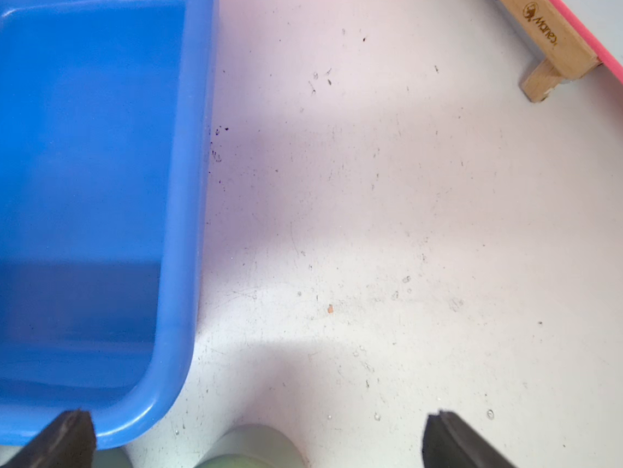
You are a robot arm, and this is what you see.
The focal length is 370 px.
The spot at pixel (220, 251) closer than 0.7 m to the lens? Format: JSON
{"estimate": true}
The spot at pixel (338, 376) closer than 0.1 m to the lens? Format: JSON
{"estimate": false}
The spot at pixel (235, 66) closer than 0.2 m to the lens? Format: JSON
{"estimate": false}
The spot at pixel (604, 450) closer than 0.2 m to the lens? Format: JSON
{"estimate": false}
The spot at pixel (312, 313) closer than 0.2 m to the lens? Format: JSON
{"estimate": false}
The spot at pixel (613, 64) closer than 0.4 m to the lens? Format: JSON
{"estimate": true}
